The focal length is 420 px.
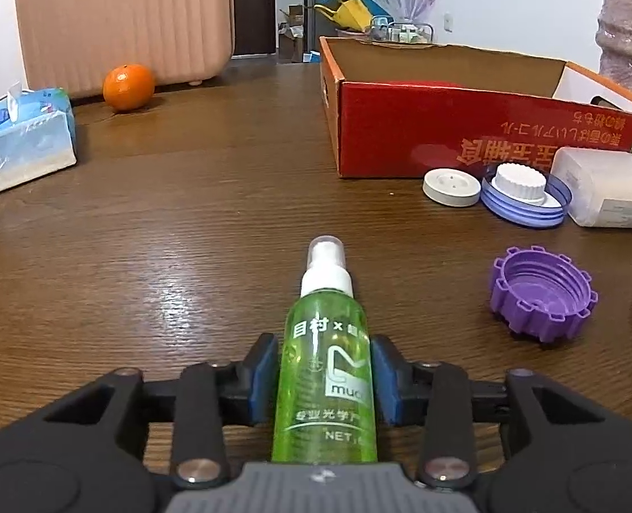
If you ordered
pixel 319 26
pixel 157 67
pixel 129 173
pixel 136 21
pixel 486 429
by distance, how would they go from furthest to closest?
pixel 319 26, pixel 157 67, pixel 136 21, pixel 129 173, pixel 486 429

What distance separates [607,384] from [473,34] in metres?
1.757

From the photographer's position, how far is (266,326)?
0.186 m

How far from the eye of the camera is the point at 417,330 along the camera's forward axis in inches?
7.24

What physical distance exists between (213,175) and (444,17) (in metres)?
1.936

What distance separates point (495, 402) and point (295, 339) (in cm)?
7.0

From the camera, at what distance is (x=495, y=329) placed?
18.2cm

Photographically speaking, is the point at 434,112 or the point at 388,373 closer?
the point at 388,373

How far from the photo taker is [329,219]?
25.6 centimetres

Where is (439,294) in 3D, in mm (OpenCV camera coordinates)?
(61, 19, 203)

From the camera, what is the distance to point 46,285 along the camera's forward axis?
0.204 metres

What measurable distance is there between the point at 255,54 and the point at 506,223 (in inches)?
184.90

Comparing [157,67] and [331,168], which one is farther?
[157,67]

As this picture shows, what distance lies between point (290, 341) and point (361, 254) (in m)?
0.097

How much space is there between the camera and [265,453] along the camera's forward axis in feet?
0.446

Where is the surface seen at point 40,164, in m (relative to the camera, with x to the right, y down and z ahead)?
(-0.242, -0.078, 0.308)

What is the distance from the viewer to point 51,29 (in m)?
0.419

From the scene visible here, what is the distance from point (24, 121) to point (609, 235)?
0.462 m

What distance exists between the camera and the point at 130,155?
1.117 feet

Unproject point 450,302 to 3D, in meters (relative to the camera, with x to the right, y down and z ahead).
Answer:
(0.065, 0.023, 0.198)

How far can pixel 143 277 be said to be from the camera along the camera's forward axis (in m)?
0.213

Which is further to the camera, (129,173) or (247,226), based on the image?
(129,173)

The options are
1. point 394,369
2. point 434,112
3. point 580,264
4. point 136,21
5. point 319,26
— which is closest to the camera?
point 394,369
